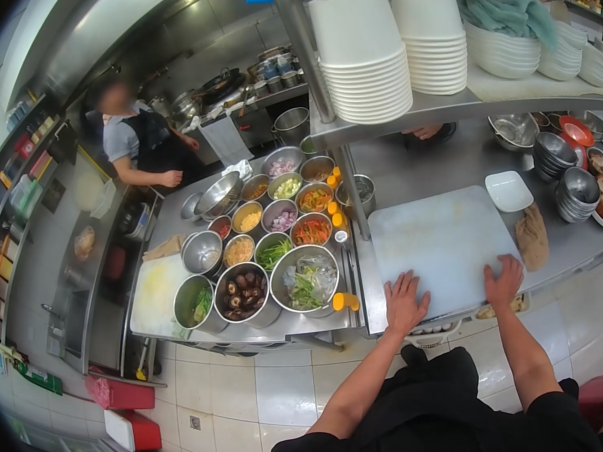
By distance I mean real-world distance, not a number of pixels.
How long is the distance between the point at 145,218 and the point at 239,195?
4.386 ft

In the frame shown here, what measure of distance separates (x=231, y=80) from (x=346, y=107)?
5.735 feet

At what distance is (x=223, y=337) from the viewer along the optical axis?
717mm

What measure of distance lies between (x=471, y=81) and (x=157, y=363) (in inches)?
87.13

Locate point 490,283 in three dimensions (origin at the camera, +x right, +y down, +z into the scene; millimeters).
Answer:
(427, 136, 442)

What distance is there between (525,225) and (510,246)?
0.325 feet

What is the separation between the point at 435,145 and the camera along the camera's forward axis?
806 millimetres

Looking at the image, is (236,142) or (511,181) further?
(236,142)

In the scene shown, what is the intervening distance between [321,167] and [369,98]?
1.818ft

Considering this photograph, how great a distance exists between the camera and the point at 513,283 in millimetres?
417

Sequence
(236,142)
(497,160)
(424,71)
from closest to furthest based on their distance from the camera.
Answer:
(424,71), (497,160), (236,142)

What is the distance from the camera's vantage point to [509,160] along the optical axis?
0.677m

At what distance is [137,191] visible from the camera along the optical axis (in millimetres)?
1874

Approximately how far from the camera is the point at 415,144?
82.0 cm

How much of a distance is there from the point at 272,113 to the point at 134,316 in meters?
1.469

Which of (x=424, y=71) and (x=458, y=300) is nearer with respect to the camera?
(x=424, y=71)

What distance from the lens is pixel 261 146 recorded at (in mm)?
1827

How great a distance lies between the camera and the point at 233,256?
0.753 meters

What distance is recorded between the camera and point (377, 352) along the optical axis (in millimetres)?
439

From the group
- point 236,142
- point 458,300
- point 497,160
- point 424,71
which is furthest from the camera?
point 236,142

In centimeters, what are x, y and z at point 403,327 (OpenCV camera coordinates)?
(21.5, 22.5, 48.1)

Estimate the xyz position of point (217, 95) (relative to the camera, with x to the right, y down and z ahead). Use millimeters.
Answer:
(-683, -999, 1684)

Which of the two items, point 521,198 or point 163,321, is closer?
point 521,198
